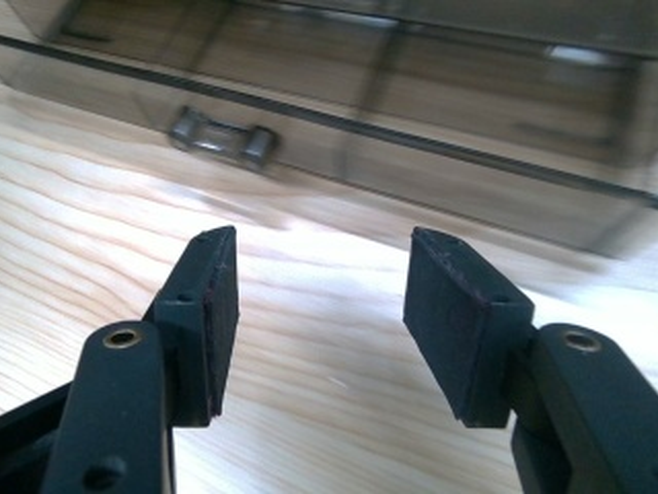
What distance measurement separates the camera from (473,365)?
0.240 feet

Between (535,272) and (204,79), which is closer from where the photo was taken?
(535,272)

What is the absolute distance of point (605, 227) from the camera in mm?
134

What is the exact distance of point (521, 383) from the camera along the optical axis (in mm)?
70

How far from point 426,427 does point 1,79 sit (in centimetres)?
21.4

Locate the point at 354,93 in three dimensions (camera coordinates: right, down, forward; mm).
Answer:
(9, -54, 159)

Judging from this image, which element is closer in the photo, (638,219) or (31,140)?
(638,219)

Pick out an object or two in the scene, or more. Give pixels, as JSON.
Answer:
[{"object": "small metal latch", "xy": [225, 138]}]

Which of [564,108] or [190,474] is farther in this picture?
[564,108]

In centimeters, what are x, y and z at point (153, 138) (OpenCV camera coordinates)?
(-6.5, -4.0, 16.0)

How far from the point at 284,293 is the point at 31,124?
0.128 m

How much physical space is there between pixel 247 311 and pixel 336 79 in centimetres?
8.9

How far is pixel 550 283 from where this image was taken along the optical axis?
12.9 centimetres

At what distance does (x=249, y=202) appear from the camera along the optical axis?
0.479 ft

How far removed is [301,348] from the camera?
4.99 inches

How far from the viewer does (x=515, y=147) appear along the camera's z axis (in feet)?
0.479

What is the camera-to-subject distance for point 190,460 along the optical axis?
0.386 feet

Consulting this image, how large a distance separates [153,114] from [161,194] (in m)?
0.035
